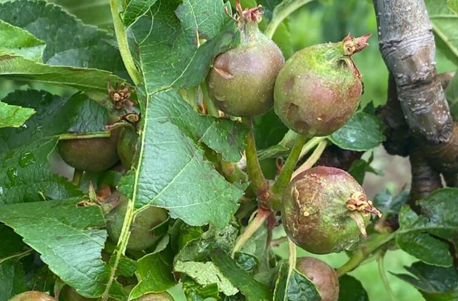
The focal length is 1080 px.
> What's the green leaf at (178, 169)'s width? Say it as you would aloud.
Four centimetres
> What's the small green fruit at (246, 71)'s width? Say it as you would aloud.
Two centimetres
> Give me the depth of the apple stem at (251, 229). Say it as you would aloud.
Thirty-two centimetres
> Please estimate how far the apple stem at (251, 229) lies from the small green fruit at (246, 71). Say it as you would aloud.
Five centimetres
